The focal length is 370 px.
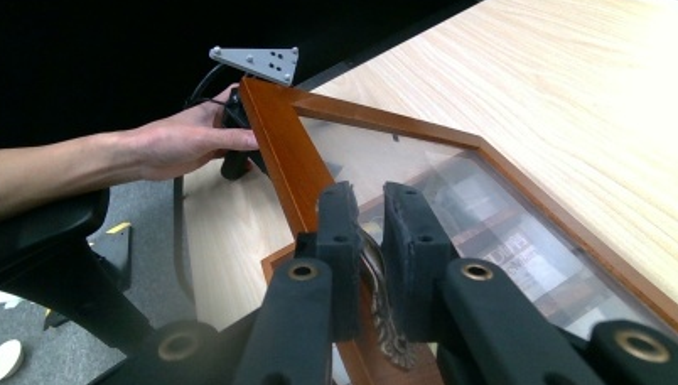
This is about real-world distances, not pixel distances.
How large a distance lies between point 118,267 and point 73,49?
45.76 inches

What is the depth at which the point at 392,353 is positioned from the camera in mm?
93

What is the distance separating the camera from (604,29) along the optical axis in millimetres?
407

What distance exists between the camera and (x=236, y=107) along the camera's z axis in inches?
13.94

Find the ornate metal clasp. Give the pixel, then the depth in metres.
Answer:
(385, 331), 0.096 metres

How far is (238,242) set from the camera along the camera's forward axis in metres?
0.39

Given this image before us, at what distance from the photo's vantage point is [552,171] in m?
0.32

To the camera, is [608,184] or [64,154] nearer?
[608,184]

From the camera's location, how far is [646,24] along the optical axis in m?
0.39

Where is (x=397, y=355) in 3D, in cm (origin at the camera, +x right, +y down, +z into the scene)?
(1.5, 4.1, 9.3)

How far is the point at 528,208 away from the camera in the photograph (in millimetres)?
268

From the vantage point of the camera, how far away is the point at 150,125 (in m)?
0.33

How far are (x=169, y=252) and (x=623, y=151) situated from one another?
1512 mm

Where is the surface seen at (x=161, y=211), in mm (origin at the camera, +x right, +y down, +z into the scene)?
(-809, 88, 1649)

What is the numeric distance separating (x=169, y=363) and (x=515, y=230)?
0.818ft

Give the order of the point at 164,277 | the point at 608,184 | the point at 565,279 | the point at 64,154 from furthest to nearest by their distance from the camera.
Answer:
the point at 164,277 > the point at 64,154 > the point at 608,184 > the point at 565,279

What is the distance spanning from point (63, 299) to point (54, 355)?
1238 millimetres

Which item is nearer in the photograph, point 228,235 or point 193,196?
point 228,235
